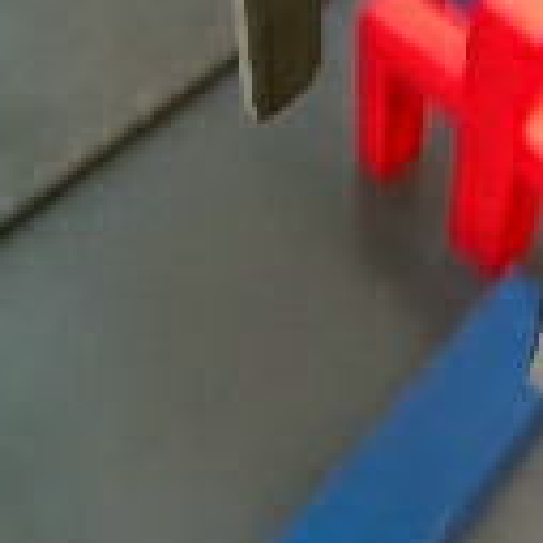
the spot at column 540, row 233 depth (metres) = 0.318
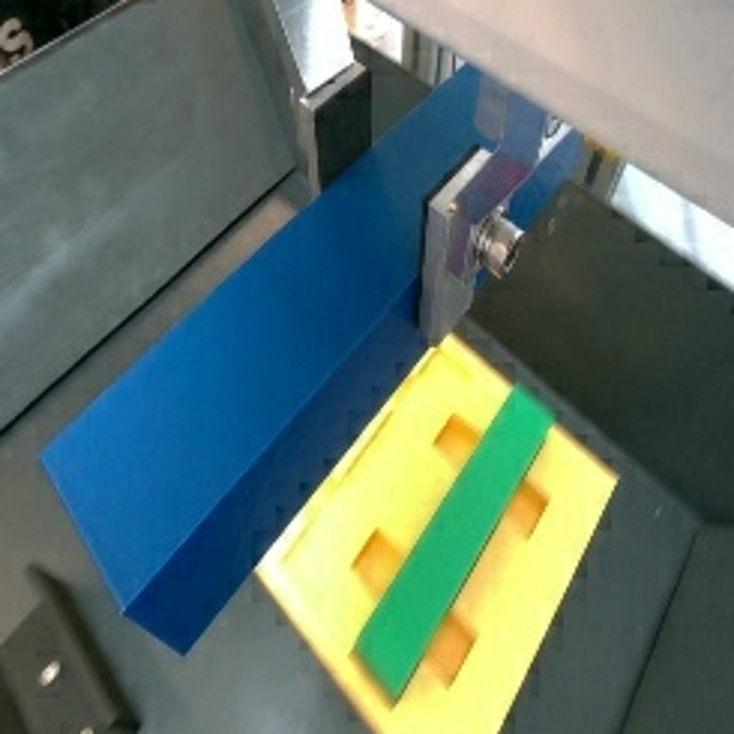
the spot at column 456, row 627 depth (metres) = 0.351
